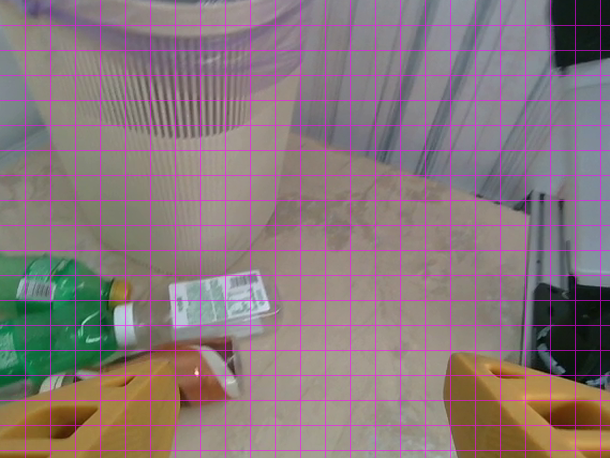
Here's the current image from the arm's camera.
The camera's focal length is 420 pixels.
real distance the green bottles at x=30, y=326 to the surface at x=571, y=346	50 centimeters
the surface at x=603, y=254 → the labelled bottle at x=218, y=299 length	34 centimeters
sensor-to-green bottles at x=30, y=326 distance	35 centimeters
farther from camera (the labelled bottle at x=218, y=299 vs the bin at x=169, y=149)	the labelled bottle
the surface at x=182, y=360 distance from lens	34 centimeters
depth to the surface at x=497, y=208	64 centimeters
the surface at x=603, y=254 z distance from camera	34 centimeters
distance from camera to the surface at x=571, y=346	41 centimeters
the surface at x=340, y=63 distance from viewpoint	69 centimeters
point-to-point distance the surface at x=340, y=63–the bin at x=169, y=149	44 centimeters
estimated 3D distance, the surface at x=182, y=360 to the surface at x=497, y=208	51 centimeters
